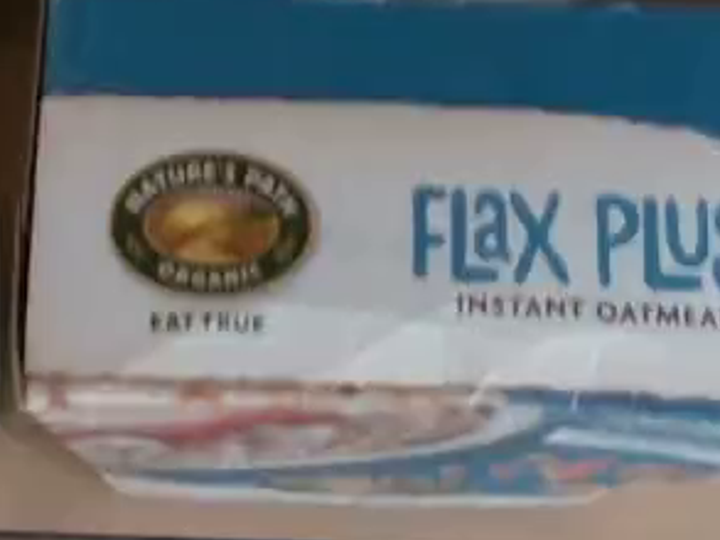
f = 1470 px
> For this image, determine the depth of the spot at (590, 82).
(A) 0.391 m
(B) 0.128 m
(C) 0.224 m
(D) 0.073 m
C
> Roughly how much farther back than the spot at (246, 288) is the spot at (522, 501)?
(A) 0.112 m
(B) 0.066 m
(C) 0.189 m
C
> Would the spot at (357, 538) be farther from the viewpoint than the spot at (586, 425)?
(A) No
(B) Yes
B
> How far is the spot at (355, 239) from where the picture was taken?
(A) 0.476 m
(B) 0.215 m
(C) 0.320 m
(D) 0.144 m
B
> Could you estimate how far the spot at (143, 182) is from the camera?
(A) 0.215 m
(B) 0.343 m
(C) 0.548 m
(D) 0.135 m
A
